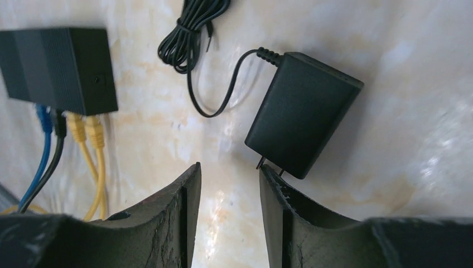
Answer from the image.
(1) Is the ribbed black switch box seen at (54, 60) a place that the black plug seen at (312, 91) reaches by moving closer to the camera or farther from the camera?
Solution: farther
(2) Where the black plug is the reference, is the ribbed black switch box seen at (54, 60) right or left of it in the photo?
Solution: left
